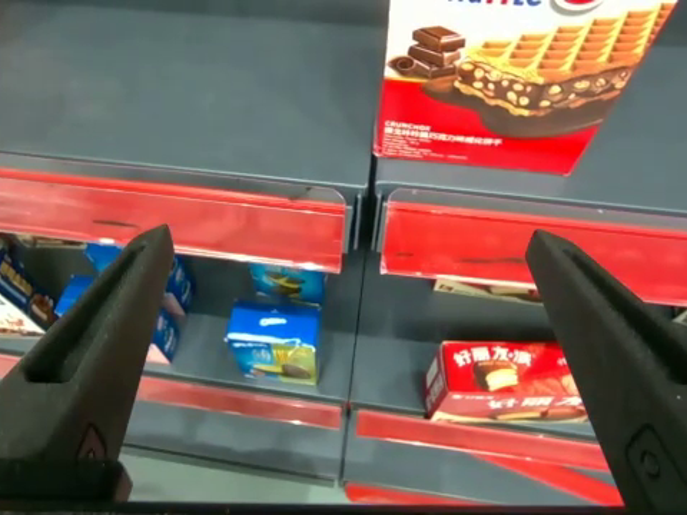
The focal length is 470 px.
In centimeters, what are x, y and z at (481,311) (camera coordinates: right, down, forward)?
(16.9, 6.6, 58.6)

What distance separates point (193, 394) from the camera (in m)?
0.530

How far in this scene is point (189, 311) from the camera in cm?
55.7

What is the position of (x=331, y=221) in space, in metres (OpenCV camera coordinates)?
(-0.006, -0.018, 0.225)

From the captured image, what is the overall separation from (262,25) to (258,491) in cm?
74.8

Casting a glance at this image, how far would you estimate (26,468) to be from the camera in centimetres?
6.1

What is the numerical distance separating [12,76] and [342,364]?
1.366 ft

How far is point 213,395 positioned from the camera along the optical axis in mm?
528

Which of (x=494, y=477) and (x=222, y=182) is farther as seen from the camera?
(x=494, y=477)

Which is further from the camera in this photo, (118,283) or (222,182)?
(222,182)

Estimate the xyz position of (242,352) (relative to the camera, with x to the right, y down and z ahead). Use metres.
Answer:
(-0.104, 0.098, 0.475)

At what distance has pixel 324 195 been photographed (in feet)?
0.740

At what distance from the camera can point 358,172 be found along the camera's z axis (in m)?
0.229

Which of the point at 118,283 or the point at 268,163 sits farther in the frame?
the point at 268,163

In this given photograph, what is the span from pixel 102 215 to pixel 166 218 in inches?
1.39

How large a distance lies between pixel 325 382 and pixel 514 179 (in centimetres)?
37.7

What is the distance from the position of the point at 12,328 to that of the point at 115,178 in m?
0.451

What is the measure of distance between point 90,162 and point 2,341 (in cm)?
48.6

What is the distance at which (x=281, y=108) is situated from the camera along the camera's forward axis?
0.252m

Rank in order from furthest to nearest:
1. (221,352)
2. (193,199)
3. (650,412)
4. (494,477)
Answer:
(494,477) → (221,352) → (193,199) → (650,412)

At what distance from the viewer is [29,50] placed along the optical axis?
0.898 ft

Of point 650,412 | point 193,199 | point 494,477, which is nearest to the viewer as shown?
point 650,412

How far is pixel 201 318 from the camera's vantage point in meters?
0.552
